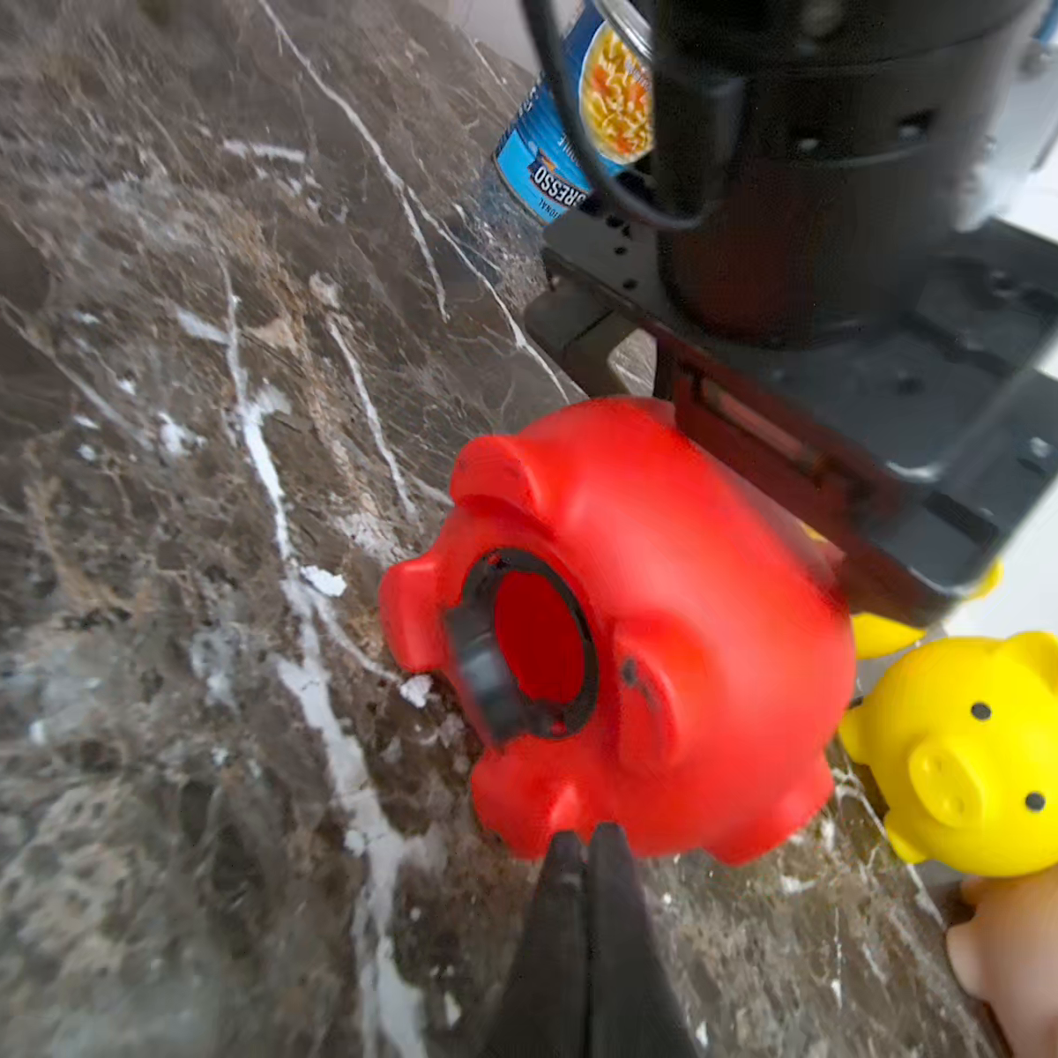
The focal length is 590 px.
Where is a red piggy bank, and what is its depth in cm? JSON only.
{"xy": [620, 604], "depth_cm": 12.1}
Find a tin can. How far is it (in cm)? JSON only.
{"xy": [608, 53], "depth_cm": 33.8}
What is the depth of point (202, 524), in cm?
15.6
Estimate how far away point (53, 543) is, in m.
0.13
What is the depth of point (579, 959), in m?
0.07
